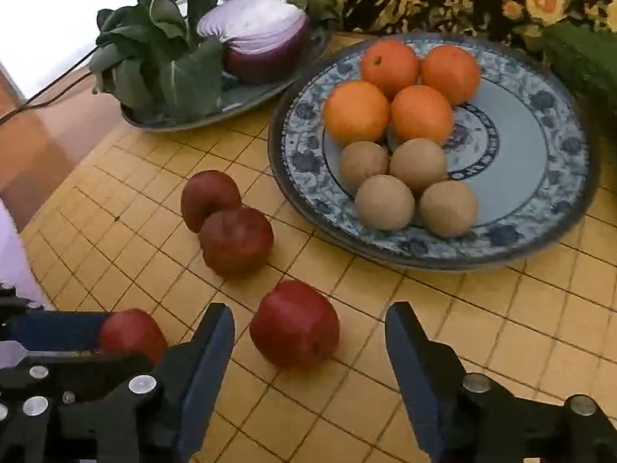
[INFO] width of the red fruit located at (294,327): 1.2in
[INFO] depth of the blue patterned plate located at (239,97): 9.2in
[INFO] the blue-patterned plate located at (518,144)/the red fruit located at (294,327) closer to camera: the red fruit
